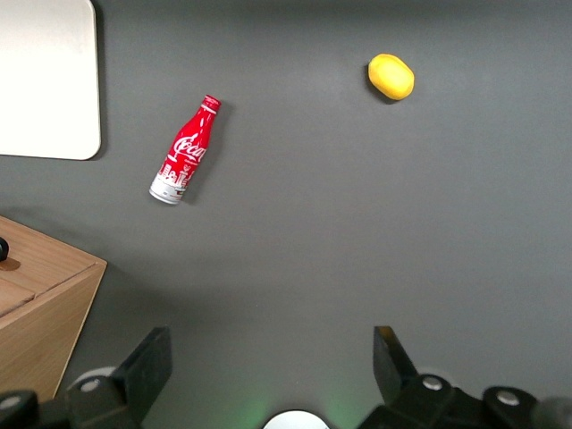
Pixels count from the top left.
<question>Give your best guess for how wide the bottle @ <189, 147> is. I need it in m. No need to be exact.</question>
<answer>0.05m</answer>
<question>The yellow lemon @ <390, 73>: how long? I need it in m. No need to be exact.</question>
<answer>0.08m</answer>
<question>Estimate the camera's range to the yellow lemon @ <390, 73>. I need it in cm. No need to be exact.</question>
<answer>54cm</answer>
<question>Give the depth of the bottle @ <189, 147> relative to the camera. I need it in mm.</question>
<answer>549mm</answer>
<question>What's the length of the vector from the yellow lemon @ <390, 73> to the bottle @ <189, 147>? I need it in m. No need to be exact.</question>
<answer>0.34m</answer>
